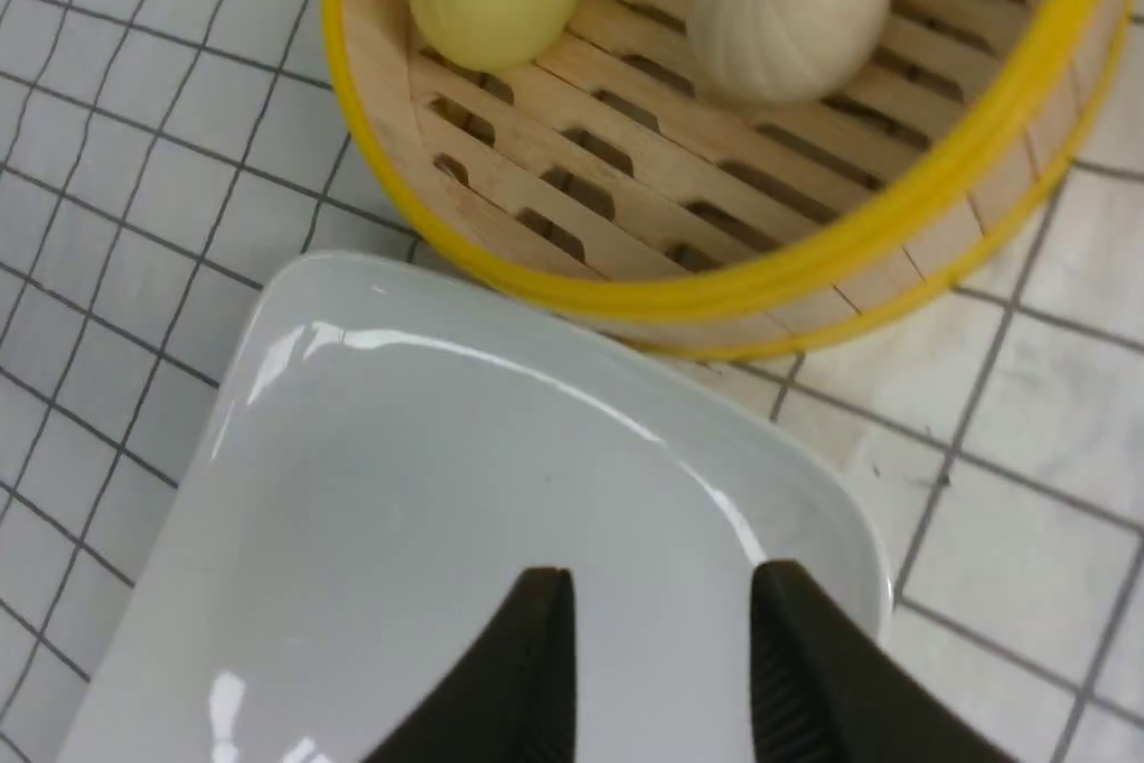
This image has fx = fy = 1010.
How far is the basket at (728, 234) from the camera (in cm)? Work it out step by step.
Actual size: about 19.3 cm
Edges: (367, 157), (1069, 157)
Apparent size = 1069 - 367 = 702 px
Distance from the camera = focal length * actual size / apparent size = 1010 * 19.3 / 702 = 27.8 cm
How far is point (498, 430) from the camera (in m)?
0.33
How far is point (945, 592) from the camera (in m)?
0.27
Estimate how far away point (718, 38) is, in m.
0.28
